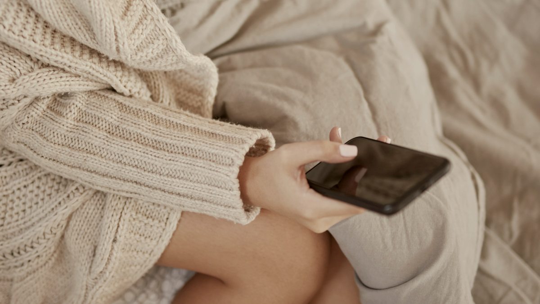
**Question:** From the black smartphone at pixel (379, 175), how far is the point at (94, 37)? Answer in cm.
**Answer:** The distance is about 34 centimetres.

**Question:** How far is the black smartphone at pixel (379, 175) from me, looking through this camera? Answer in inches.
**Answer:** The black smartphone at pixel (379, 175) sits about 24 inches away.

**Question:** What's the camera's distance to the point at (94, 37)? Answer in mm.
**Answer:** Around 669 millimetres.

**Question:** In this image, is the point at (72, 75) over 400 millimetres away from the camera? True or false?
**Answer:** True.

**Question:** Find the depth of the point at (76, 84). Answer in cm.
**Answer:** Somewhere near 69 centimetres.

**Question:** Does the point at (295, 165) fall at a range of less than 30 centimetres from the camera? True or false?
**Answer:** False.

